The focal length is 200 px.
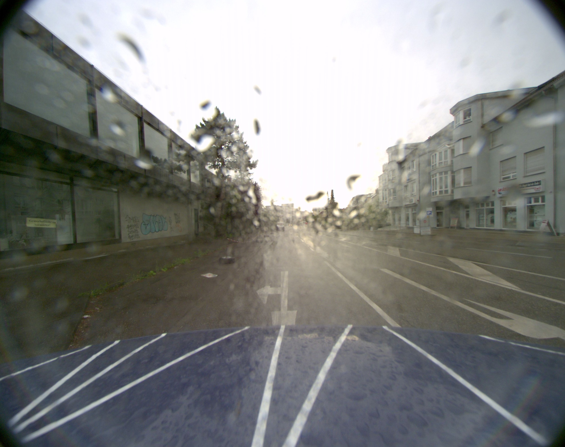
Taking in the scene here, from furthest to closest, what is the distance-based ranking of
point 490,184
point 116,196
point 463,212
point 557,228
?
1. point 463,212
2. point 490,184
3. point 557,228
4. point 116,196

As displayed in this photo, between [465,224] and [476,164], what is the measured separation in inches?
260

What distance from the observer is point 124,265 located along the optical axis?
24.4 feet

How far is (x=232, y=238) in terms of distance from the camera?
71.7 feet

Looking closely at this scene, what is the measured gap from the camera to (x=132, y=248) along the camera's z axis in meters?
10.8

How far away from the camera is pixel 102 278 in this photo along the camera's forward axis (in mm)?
5887

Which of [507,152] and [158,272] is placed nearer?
[158,272]

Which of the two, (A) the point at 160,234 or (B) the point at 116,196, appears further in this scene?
(A) the point at 160,234

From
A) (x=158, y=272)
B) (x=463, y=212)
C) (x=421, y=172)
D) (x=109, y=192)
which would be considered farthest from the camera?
(x=421, y=172)

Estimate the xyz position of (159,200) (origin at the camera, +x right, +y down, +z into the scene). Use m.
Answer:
(-8.27, -1.70, 13.21)

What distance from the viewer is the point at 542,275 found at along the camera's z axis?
5.42 meters

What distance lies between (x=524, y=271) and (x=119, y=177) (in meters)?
15.0

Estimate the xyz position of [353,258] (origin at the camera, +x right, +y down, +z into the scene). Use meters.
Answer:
(3.13, 1.48, 8.85)

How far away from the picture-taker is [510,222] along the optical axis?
52.9 feet

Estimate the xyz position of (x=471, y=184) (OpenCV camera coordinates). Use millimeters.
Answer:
(17167, -3725, 18152)

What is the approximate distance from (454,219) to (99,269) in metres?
29.0

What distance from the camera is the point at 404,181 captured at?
28.3 metres

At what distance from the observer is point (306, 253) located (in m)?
11.0

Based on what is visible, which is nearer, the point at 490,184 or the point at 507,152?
the point at 507,152

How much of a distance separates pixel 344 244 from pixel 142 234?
42.6 feet

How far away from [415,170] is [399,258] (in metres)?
22.4

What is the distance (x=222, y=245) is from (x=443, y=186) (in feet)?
75.4

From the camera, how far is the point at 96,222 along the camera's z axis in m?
10.5
